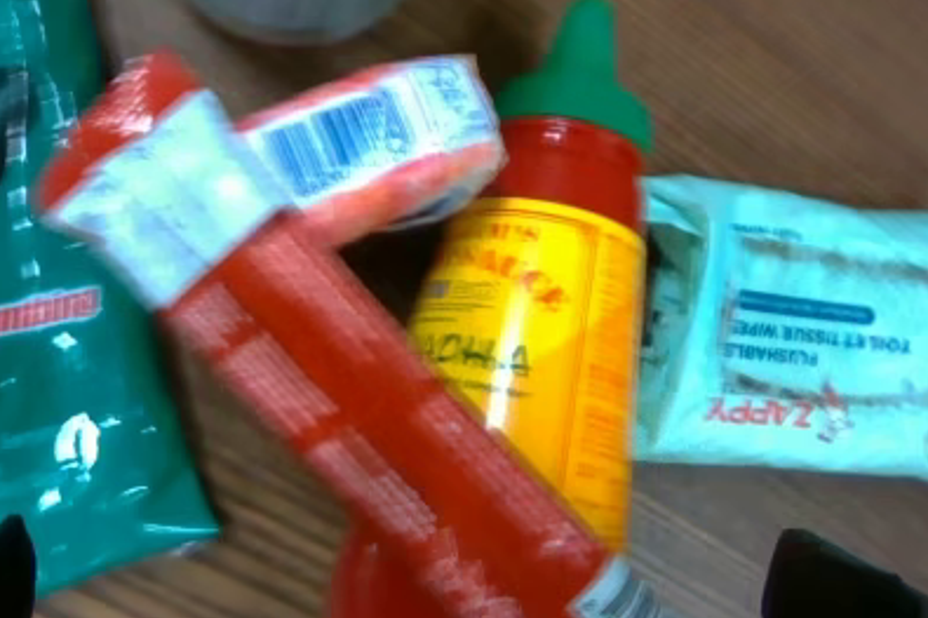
Listing them right to left as the camera sees them, which should I name first, the packet @ column 821, row 348 or the green ribbed cap @ column 572, row 90?

the packet

If a robot told to pick up whichever of the green ribbed cap @ column 572, row 90 or the packet @ column 821, row 348 is on the left grabbed the wrong one, which did it grab?

the packet

If paint floods the photo upward from the bottom, does the packet @ column 821, row 348 stay clear of it longer than the green ribbed cap @ column 572, row 90?

no

